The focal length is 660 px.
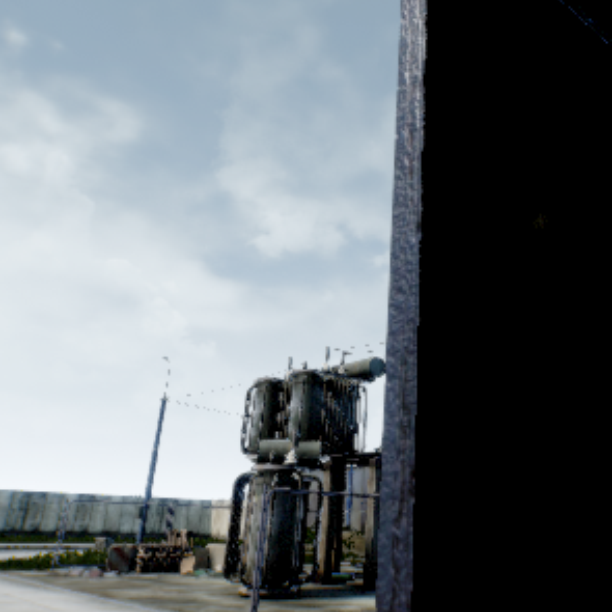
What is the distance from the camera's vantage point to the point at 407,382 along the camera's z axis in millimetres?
3061

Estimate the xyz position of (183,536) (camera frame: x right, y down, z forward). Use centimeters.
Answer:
(-394, 797, 2549)

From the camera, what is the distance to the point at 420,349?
3.06 meters

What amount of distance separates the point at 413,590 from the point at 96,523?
62.0 metres

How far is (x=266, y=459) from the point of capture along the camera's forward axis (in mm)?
20288

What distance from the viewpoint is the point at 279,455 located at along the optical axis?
20.3 metres

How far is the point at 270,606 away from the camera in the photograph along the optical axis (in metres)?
15.1

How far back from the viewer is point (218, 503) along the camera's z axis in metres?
65.0

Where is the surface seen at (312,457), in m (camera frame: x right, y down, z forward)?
(0.43, 4.32, 20.18)

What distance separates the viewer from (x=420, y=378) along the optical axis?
303 cm

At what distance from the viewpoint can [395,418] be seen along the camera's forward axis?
3.08 metres

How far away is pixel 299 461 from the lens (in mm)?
20216

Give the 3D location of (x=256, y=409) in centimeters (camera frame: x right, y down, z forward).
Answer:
(-153, 374, 2599)
